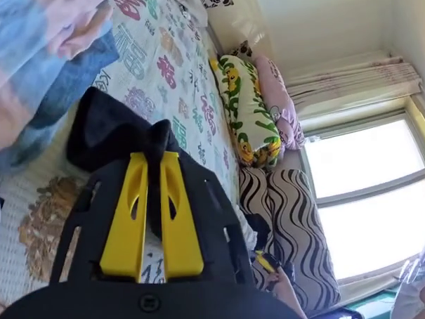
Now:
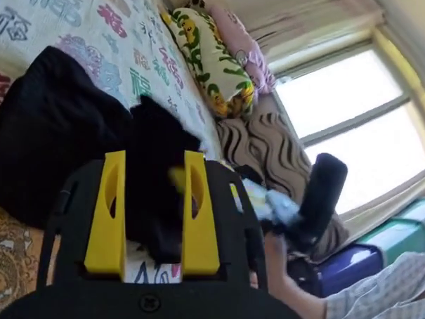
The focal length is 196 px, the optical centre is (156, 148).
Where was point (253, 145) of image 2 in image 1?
[269, 197]
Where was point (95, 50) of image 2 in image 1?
[150, 101]
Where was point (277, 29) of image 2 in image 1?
[315, 88]
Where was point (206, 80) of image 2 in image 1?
[238, 128]
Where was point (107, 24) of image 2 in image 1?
[163, 76]
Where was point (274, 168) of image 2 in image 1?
[284, 222]
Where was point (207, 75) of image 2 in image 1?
[240, 124]
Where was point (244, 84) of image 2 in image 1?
[272, 139]
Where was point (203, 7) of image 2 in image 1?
[249, 56]
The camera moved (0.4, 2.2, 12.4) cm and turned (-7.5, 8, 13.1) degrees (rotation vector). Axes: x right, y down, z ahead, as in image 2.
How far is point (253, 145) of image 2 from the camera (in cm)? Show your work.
In image 1: (269, 197)
Lens distortion: too large to triangulate
Estimated depth: about 116.4 cm
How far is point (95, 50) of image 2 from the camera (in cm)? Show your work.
In image 1: (150, 101)
Lens distortion: too large to triangulate
Estimated depth: about 34.8 cm
